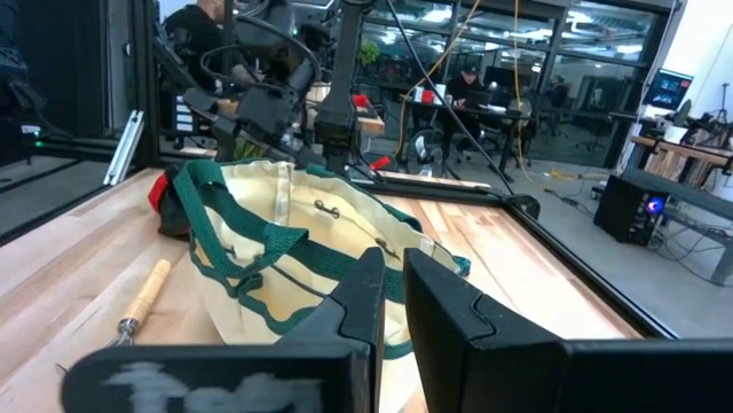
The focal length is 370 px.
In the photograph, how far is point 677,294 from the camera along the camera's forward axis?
7.718 feet

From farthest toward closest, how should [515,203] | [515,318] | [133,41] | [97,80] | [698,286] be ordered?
[97,80]
[698,286]
[515,203]
[133,41]
[515,318]

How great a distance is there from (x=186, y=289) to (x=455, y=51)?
455.5 centimetres

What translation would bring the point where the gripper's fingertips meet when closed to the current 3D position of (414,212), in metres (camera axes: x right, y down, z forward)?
(0.081, -0.003, 0.585)

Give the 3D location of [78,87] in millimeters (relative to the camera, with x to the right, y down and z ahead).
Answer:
(-2337, -948, 3024)

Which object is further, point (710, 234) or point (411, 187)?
point (710, 234)

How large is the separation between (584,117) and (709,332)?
126.28 inches

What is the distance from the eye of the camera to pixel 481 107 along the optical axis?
400.5 centimetres

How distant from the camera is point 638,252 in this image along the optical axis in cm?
289.4

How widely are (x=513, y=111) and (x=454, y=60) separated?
953mm

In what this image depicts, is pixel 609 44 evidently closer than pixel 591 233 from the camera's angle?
No

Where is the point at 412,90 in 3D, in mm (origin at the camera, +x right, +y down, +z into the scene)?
(532, -1256, 4128)

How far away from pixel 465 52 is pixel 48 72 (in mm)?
3965

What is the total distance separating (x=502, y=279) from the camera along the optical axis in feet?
1.66

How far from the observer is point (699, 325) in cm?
205.3

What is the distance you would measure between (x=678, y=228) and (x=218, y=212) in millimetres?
4045

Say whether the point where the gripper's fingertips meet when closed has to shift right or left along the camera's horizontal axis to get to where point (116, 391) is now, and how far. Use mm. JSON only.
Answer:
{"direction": "left", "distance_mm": 34}

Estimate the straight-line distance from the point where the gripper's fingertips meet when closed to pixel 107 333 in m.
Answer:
0.32

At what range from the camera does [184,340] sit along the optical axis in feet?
1.06

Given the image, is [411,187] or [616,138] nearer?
[411,187]

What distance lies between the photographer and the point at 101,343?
0.30m

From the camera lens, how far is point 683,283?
8.207ft

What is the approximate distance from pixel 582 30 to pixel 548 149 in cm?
140.9

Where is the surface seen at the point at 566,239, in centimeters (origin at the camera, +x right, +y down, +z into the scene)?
(162.1, 28.1, 299.0)

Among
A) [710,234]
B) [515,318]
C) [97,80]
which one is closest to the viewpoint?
[515,318]

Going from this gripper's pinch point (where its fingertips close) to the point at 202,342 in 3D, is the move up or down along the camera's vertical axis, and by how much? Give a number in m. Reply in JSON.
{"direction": "down", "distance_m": 0.101}

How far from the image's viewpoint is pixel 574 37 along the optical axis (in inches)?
171.04
